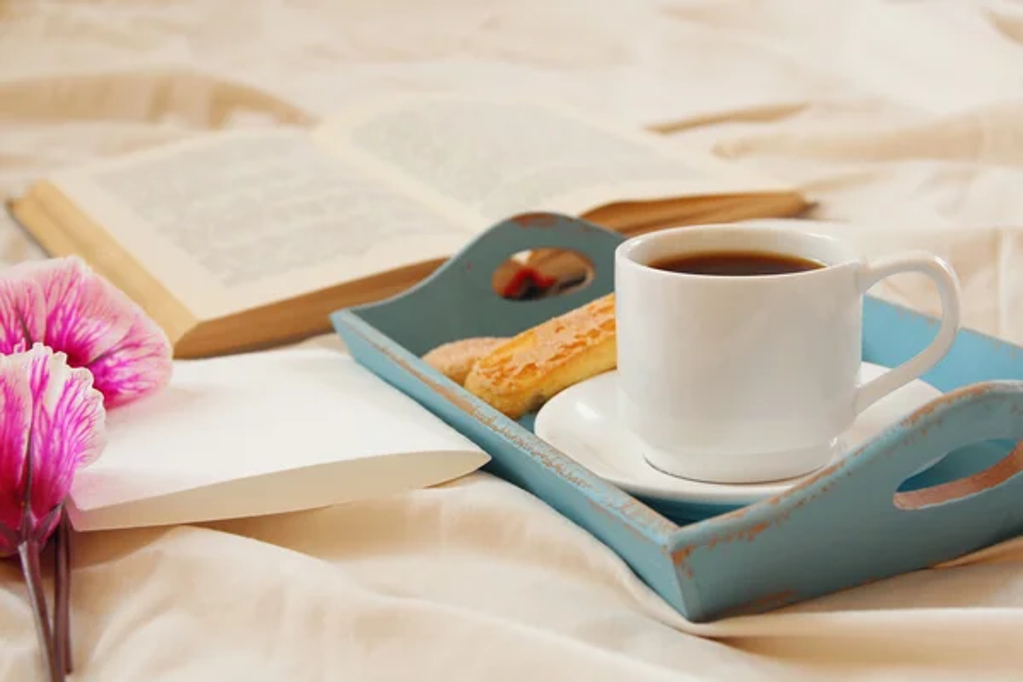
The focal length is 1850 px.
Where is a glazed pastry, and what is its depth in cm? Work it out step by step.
Position in the image: (548, 358)
Edges: (478, 396), (614, 323)
Size in the image = sqrt((614 - 478)**2 + (396 - 323)**2) = 154 px
Physical size ~ 5.4 cm
Distance from the camera = focal length * physical size / size in the image = 1850 * 5.4 / 154 = 64.9 cm
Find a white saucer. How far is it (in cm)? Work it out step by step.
Position in the image: (629, 469)
Edges: (537, 435), (940, 394)
Size in the image = sqrt((940 - 537)**2 + (435 - 394)**2) = 405 px
Physical size ~ 13.2 cm
Distance from the camera = focal length * physical size / size in the image = 1850 * 13.2 / 405 = 60.3 cm
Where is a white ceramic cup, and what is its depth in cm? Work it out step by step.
Position in the image: (752, 350)
Edges: (619, 377), (957, 309)
Size in the image = sqrt((957 - 619)**2 + (377 - 309)**2) = 345 px
Physical size ~ 10.4 cm
Distance from the camera = focal length * physical size / size in the image = 1850 * 10.4 / 345 = 55.8 cm
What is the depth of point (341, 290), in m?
0.797
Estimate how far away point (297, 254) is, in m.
0.830
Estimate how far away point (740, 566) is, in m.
0.504
